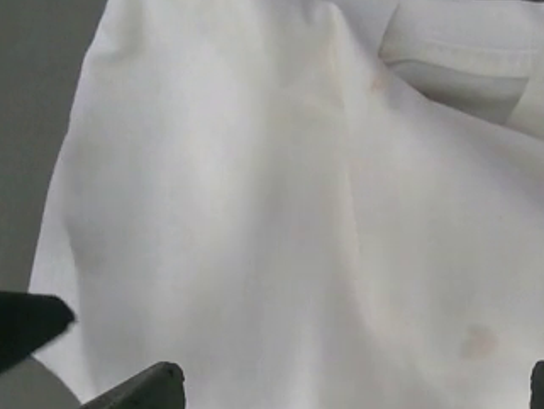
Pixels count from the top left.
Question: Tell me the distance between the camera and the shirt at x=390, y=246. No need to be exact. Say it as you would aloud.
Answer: Twenty-three centimetres

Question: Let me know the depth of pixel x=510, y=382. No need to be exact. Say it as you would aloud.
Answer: Twenty-one centimetres

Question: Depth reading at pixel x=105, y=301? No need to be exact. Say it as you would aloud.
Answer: Twenty-seven centimetres

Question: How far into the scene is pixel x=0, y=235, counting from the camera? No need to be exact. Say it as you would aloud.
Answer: Thirty-eight centimetres

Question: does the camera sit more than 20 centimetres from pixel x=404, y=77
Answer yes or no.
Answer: Yes

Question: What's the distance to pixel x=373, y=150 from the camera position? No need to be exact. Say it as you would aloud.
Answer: Twenty-three centimetres

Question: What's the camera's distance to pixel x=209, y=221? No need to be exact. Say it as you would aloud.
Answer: Twenty-six centimetres

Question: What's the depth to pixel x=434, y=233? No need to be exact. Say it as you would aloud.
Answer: Twenty-two centimetres

